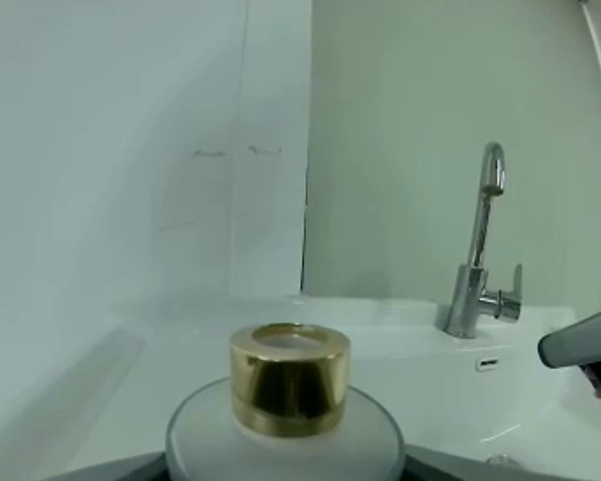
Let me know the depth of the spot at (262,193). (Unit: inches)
Roughly 14.2 inches.
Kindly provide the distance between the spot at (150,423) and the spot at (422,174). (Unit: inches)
Roughly 25.8 inches.
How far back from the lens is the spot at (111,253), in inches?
Roughly 12.4 inches.
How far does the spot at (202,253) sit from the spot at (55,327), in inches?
Roughly 10.3 inches.
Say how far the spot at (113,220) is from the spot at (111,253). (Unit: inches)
Roughly 1.8 inches.
